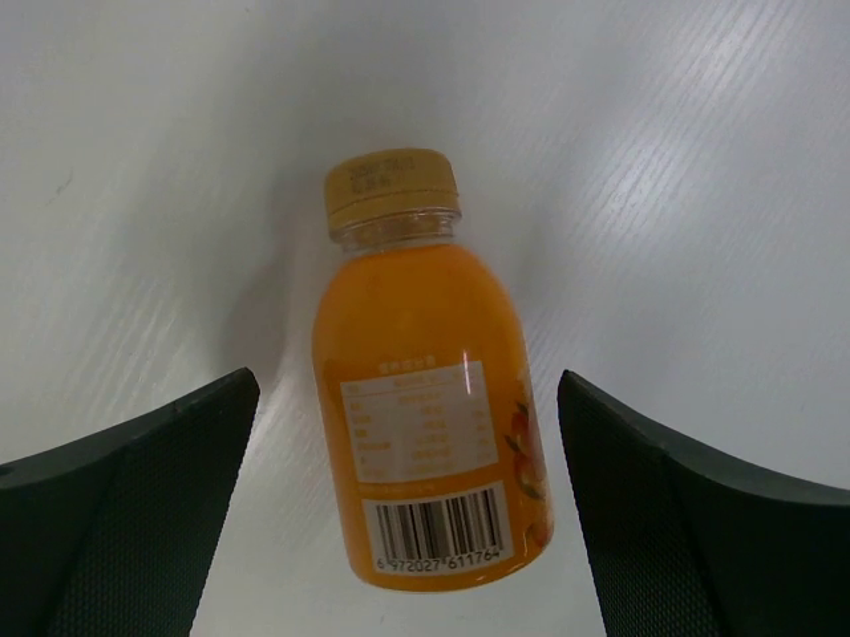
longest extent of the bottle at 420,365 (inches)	4.6
